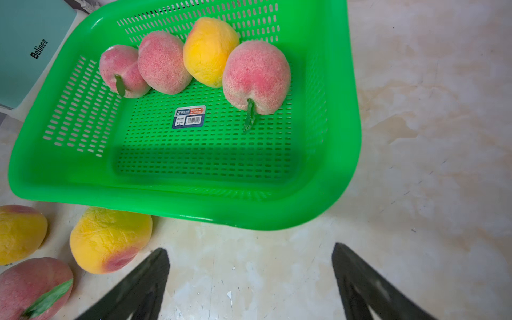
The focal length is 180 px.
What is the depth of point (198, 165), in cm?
25.1
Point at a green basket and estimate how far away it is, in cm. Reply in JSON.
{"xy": [100, 151], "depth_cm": 28.9}
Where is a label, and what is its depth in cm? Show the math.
Pixel: (189, 116)
Edges: (188, 106), (189, 127)
Size in pixels = √((189 − 188)² + (127 − 106)²) = 21 px
Actual size ≈ 3.4 cm
Distance = focal length × actual size / size in pixels = 180 × 3.4 / 21 = 29.1 cm
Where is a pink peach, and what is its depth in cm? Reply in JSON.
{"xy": [118, 60], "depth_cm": 26.9}
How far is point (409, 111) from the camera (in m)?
0.200
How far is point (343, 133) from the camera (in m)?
0.116
